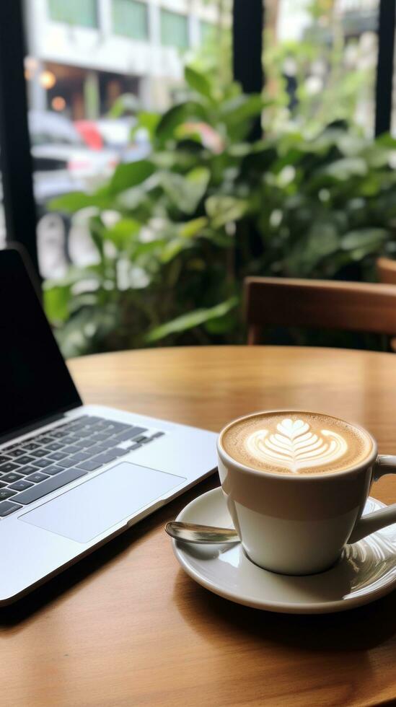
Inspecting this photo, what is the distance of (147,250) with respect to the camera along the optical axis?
2.04 metres

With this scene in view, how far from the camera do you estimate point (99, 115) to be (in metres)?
2.31

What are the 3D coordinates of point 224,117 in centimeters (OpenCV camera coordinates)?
(9, -81, 216)

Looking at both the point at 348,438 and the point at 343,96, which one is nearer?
the point at 348,438

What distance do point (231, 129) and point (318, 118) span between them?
61cm

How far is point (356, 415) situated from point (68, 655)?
1.55 feet

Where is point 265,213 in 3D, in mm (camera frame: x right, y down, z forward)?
(236, -488, 2197)

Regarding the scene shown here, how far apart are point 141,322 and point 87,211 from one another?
1.55ft

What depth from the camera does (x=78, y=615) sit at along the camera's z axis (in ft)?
1.31

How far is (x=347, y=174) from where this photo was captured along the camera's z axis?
6.95 feet

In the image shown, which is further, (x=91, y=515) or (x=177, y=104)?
(x=177, y=104)

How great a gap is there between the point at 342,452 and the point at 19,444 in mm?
337

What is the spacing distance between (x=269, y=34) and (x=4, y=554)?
248 cm

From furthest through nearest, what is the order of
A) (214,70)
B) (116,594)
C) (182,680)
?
1. (214,70)
2. (116,594)
3. (182,680)

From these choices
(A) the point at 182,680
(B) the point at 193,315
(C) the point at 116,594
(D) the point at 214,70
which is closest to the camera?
(A) the point at 182,680

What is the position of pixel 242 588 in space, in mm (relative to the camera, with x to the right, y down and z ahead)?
(28, 149, 401)

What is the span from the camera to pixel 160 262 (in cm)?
216

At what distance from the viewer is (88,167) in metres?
2.33

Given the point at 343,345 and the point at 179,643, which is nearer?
the point at 179,643

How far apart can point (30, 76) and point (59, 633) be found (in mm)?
2048

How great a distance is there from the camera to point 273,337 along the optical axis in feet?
7.86

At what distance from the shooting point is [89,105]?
2.27 metres

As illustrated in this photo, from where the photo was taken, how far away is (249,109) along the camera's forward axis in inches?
84.7
